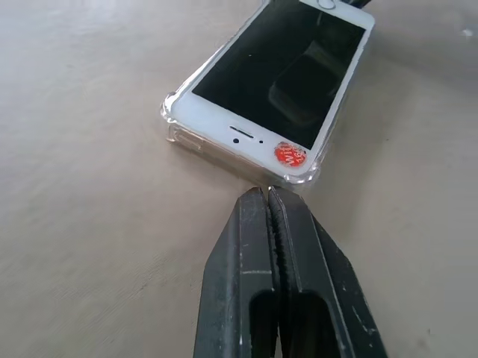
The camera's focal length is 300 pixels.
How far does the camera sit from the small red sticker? ~10.7 cm
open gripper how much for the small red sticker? ~1.2 cm
